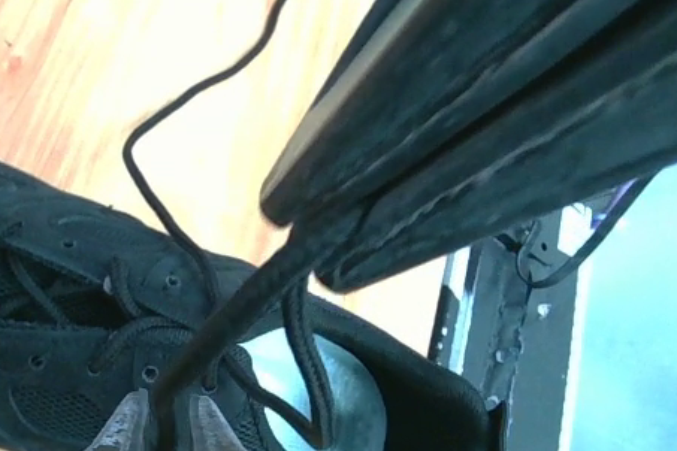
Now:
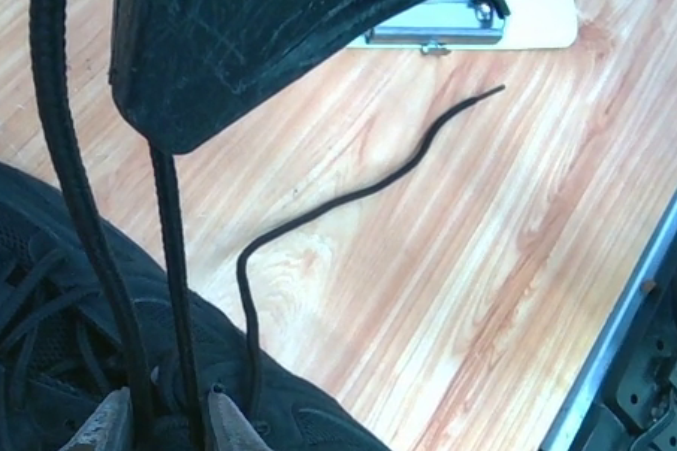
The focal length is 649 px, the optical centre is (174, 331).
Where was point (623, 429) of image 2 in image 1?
[503, 247]
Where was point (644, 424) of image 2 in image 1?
[520, 238]
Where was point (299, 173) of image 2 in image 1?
[165, 74]
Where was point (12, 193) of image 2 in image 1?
out of view
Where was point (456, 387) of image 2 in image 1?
hidden
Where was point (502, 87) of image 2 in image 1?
out of view
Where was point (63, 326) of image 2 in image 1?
out of view
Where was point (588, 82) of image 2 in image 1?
out of view
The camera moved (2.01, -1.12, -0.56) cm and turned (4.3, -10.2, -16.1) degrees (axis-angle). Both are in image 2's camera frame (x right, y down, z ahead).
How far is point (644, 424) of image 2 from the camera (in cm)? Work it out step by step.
Same point in image 1: (520, 238)
Lens distortion: too large to triangulate
Estimated depth ≈ 37.0 cm
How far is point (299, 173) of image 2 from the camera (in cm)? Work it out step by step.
Same point in image 1: (165, 74)
Lens distortion: small
Corrected for the turn = (165, 74) rotated by (-4.3, 10.2, 16.1) degrees = (344, 147)
Shift in x = 344 − 299 = 45 px
Pixels from centre = 344 − 174 = 170 px
Depth = (focal length × move right − pixels from centre × move ahead) ÷ shift = (649 × 2.01 − 170 × (-0.56)) ÷ 45 = (1304.49 − (-95.2)) ÷ 45 = 1399.69 ÷ 45 = 31.1 cm
